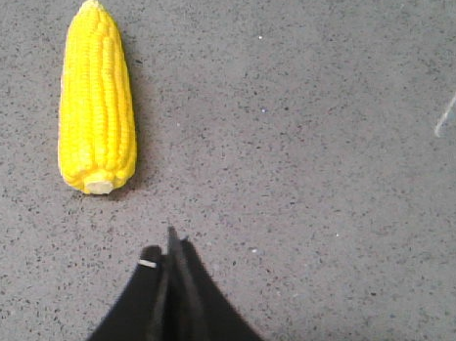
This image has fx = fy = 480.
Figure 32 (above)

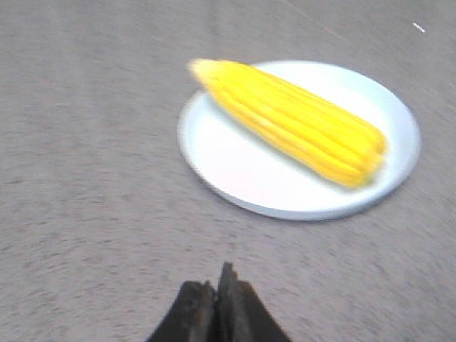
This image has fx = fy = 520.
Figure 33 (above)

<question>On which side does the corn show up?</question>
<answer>Right.</answer>
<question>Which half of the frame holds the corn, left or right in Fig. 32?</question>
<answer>Left.</answer>
